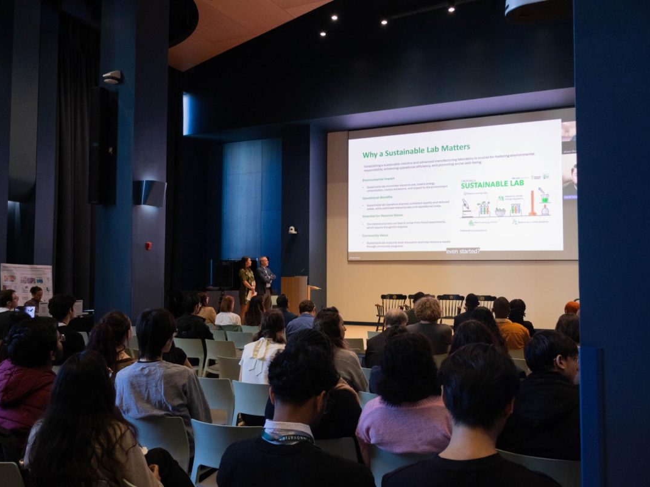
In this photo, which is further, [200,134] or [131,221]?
[200,134]

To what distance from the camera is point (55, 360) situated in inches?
137

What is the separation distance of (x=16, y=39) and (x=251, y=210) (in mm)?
5989

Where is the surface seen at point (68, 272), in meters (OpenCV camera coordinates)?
(-4.68, 0.53, 10.55)

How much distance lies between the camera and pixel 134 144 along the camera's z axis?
8.38 meters

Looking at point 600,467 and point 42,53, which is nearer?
point 600,467

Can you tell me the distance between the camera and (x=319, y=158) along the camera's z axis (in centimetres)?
1210

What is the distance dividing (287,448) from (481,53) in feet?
31.8

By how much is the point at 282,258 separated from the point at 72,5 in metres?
6.00

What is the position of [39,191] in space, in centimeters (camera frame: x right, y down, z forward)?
(-468, -85, 944)

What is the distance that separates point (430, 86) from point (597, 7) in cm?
882

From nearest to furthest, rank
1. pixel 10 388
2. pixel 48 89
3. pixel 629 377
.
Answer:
pixel 629 377 < pixel 10 388 < pixel 48 89

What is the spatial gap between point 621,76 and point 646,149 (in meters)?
0.23

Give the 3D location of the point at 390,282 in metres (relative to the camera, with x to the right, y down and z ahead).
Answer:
(1.32, 0.79, 11.74)

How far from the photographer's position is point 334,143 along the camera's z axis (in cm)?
1233

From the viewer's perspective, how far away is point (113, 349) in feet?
9.73

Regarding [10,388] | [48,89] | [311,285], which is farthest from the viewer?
[311,285]

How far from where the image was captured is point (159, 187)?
8.59 m

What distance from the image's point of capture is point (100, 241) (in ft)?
28.2

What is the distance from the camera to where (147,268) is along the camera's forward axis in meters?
8.53

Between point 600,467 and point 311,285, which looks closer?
point 600,467

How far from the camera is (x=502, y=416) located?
1.31 meters

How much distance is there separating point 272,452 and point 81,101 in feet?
37.5
